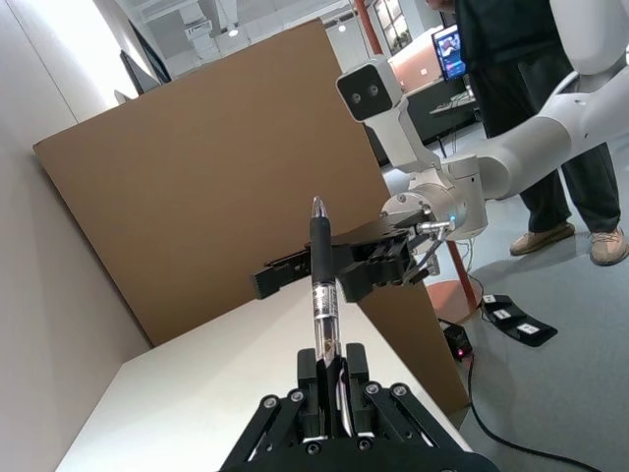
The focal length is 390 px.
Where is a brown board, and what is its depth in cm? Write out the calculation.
Position in the image: (216, 196)
Edge pixels: (93, 245), (356, 124)
Apparent size = √((356 − 93)² + (245 − 124)²) = 289 px
True size ≈ 68.8 cm
Depth = focal length × true size / apparent size = 390 × 68.8 / 289 = 92.8 cm
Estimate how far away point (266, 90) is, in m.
0.882
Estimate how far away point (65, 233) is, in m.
0.838
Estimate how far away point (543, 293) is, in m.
1.658
